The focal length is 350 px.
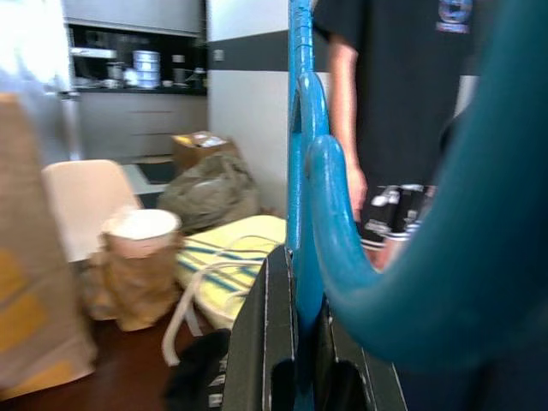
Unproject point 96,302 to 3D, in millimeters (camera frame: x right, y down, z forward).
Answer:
(-234, 130, 454)

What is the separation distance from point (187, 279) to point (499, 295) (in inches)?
20.51

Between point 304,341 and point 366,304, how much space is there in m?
0.020

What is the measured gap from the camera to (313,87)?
0.100m

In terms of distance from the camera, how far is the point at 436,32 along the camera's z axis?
2.838 ft

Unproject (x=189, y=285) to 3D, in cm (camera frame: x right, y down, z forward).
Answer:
(-12.7, 11.9, 50.6)

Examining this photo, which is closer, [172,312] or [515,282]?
[515,282]

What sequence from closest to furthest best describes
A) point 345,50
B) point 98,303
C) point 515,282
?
1. point 515,282
2. point 98,303
3. point 345,50

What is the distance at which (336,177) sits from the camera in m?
0.073

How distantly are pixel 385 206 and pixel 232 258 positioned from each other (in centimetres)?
55.1

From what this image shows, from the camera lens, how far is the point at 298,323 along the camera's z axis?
0.078 m

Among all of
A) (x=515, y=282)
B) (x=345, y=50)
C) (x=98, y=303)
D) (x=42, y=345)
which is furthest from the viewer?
(x=345, y=50)

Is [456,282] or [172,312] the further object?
[172,312]

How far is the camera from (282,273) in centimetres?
8.2

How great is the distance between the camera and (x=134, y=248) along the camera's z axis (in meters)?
0.443

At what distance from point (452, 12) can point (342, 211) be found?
3.306ft

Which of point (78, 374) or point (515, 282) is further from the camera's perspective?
point (78, 374)

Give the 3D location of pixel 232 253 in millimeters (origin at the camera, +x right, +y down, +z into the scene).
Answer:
(-76, 85, 593)

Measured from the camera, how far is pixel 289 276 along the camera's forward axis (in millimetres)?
81

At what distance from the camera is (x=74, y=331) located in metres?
0.367

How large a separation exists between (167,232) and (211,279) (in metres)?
0.105

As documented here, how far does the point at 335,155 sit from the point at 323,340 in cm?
3.9

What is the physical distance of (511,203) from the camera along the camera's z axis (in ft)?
0.148
